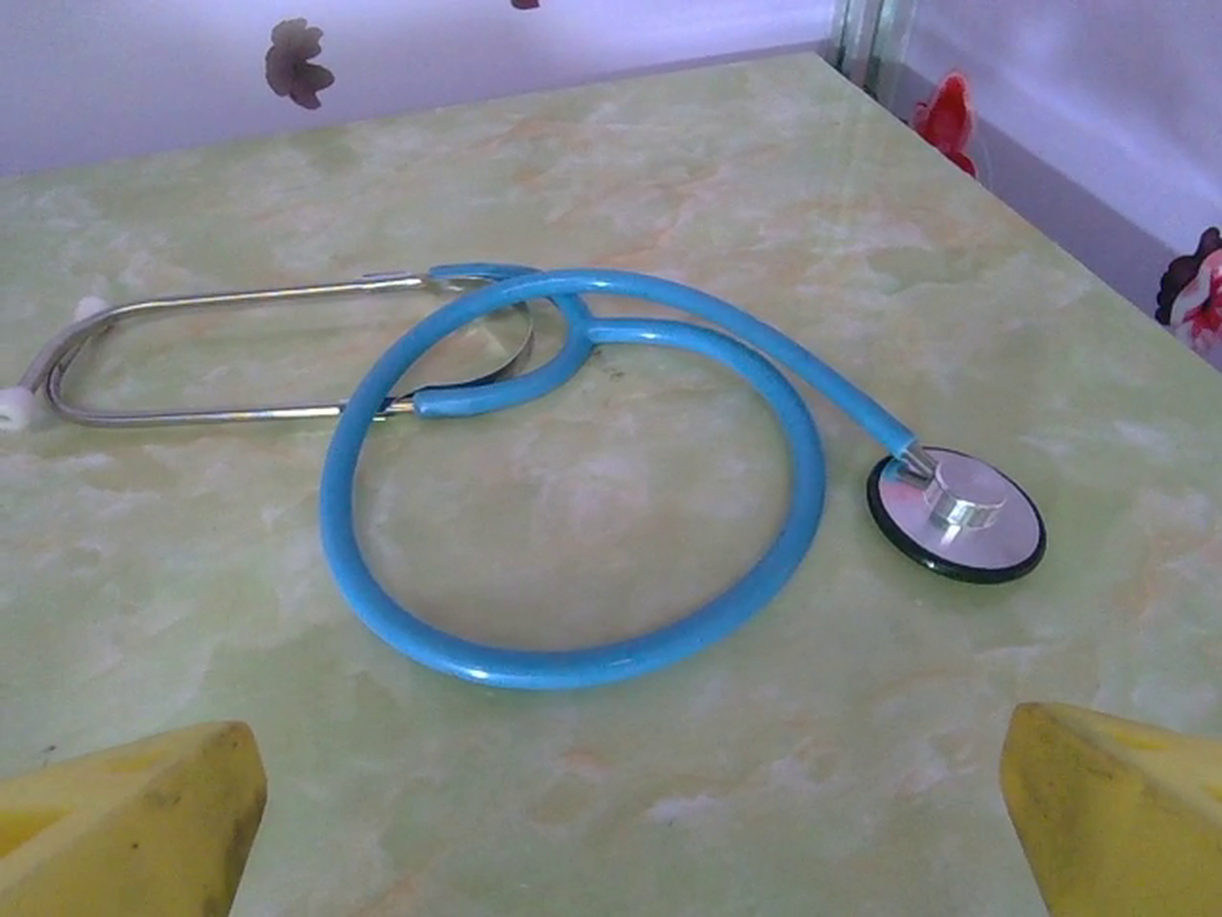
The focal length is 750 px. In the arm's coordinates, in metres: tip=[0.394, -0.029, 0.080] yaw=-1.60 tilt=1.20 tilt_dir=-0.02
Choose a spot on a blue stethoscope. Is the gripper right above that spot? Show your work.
Blue stethoscope: at (573, 478)
Spot straight below the gripper: (642, 898)
Offset right in the picture ≈ -0.016 m
Offset up in the picture ≈ 0.107 m
Picture right, in the arm's axes = (cos(yaw), sin(yaw)) = (cos(-1.60), sin(-1.60)) = (-0.029, -1.000)
Picture up, in the arm's axes = (-sin(yaw), cos(yaw)) = (1.000, -0.029)
Move = offset right × picture right + offset up × picture up = -0.016 × (-0.029, -1.000) + 0.107 × (1.000, -0.029) = (0.107, 0.013) m
Goal = tip + move = (0.394, -0.029) + (0.107, 0.013) = (0.501, -0.016) m
Distance to move = √(0.107² + 0.013²) = 0.108 m
Lined up (within 0.02 m)? 0.108 ≥ 0.02, so no
